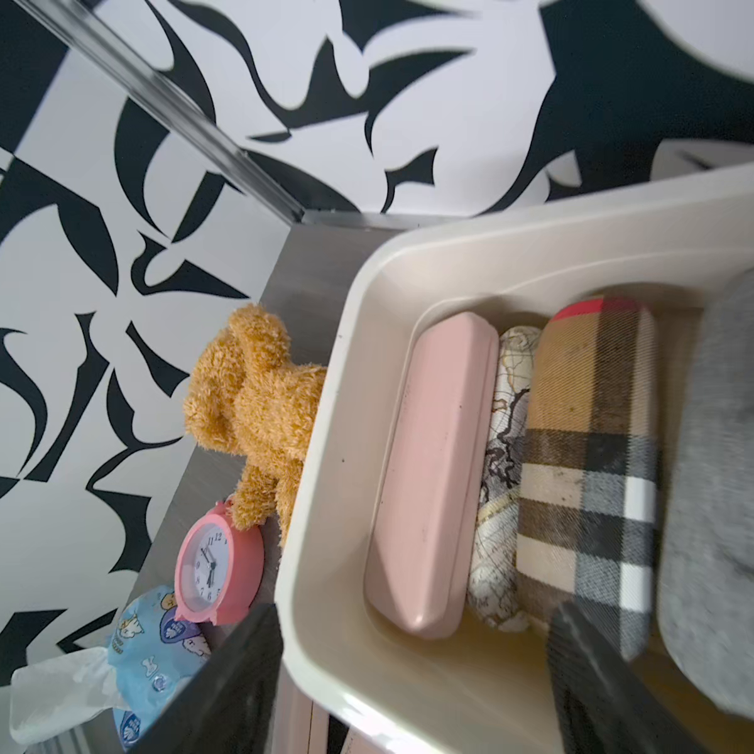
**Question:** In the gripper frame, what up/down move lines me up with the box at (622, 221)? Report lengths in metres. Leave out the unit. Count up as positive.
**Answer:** 0.063

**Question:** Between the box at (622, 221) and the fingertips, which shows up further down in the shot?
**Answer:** the fingertips

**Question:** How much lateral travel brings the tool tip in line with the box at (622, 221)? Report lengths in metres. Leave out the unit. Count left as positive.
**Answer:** -0.086

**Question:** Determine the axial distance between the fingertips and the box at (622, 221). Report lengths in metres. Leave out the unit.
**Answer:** 0.134

